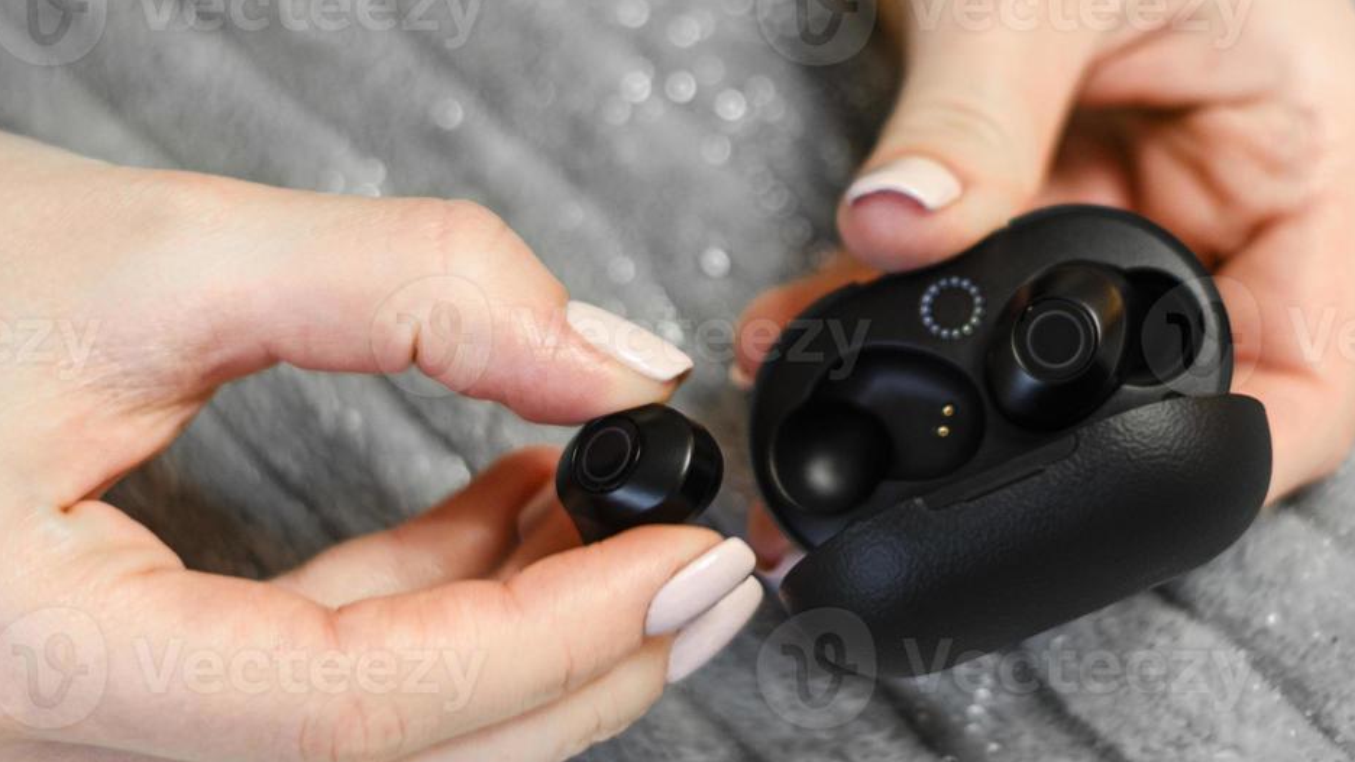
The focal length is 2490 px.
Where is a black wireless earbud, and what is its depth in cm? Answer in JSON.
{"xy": [1061, 346], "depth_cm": 30.8}
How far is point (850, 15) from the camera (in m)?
0.38
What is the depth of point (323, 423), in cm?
34.5
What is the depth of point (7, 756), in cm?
28.9
